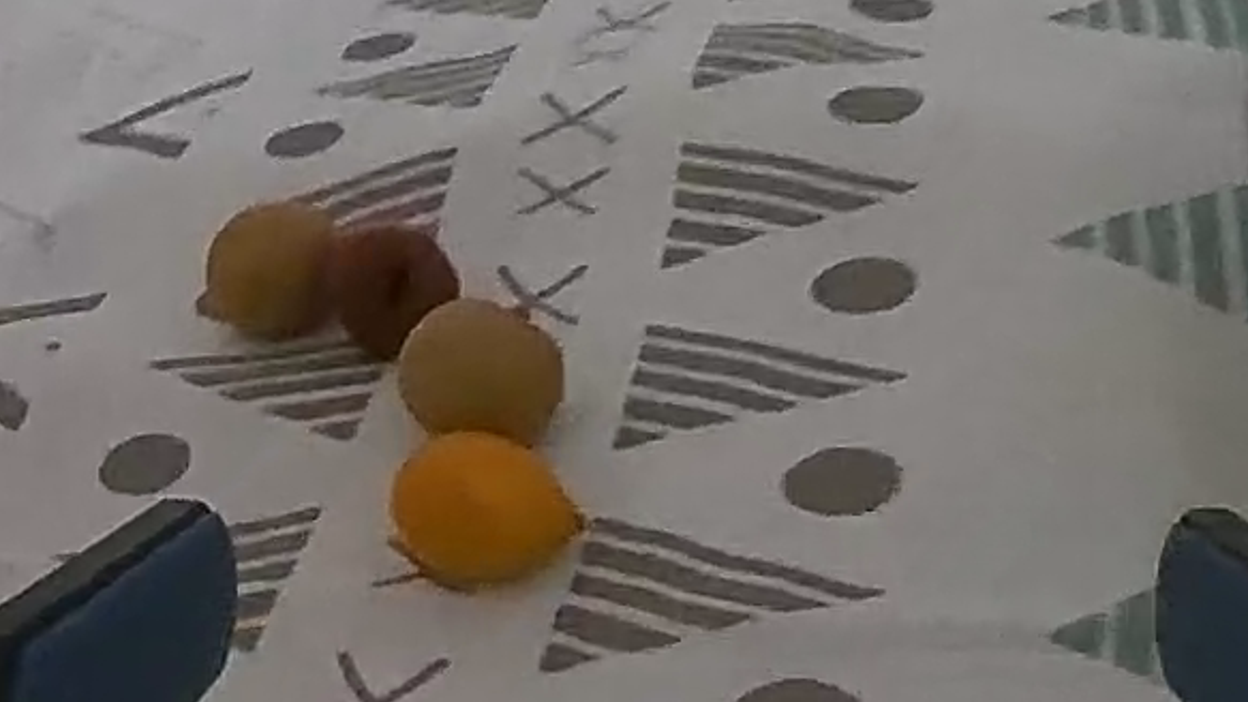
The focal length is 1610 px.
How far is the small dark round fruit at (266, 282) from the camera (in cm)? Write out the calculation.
Physical size ≈ 2.7 cm
Opposite edges: (258, 339), (279, 201)
Size in the image = sqrt((279 - 258)^2 + (339 - 201)^2) = 140 px
Depth = focal length * physical size / size in the image = 1610 * 2.7 / 140 = 31.1 cm
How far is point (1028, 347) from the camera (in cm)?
27.1
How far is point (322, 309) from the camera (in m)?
0.309
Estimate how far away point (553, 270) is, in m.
0.315
